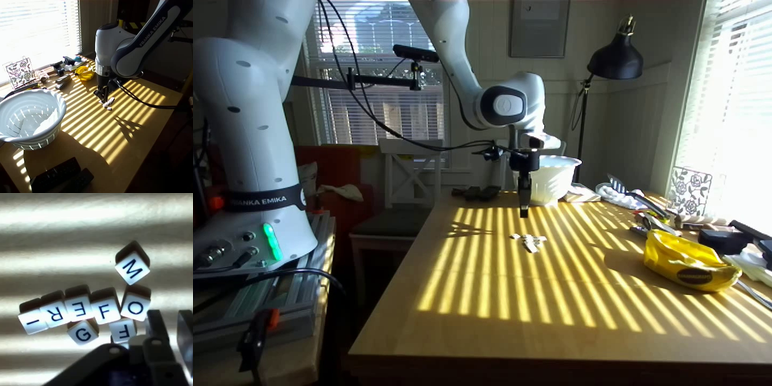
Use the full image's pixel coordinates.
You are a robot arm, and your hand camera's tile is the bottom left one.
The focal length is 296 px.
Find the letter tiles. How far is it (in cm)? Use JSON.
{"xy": [105, 311], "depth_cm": 22.0}
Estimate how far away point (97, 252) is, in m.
0.21
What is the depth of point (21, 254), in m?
0.21
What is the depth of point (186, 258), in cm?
20.9
